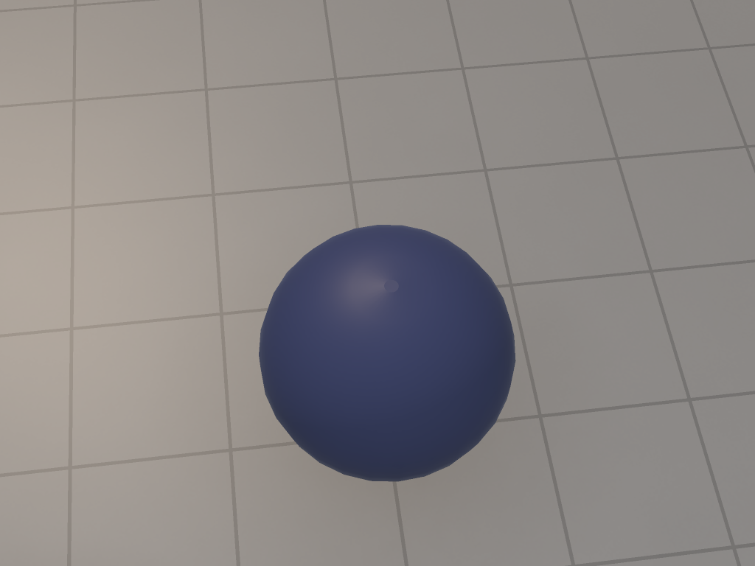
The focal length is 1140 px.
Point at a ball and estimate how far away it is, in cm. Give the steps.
Pixel: (387, 353)
Endpoints: (294, 440), (480, 266)
Size in the image = sqrt((480 - 294)**2 + (440 - 266)**2) = 255 px
Physical size ~ 5.4 cm
Depth = focal length * physical size / size in the image = 1140 * 5.4 / 255 = 24.1 cm
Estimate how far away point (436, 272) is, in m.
0.235
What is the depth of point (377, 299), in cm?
22.9
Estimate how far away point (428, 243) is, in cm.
24.2
